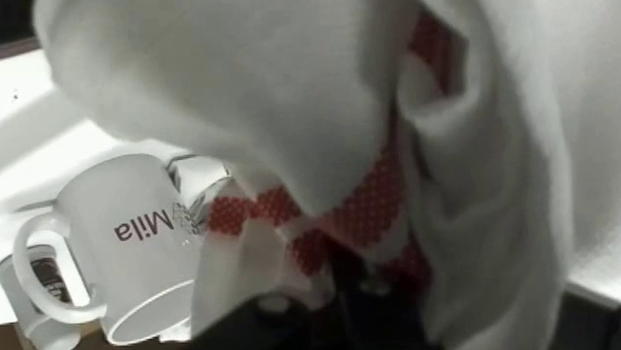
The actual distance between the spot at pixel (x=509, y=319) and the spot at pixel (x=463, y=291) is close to 9mm.
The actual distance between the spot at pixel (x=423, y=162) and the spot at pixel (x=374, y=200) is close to 12mm.
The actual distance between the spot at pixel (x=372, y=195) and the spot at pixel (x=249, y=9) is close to 41mm.
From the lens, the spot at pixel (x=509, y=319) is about 127mm away.
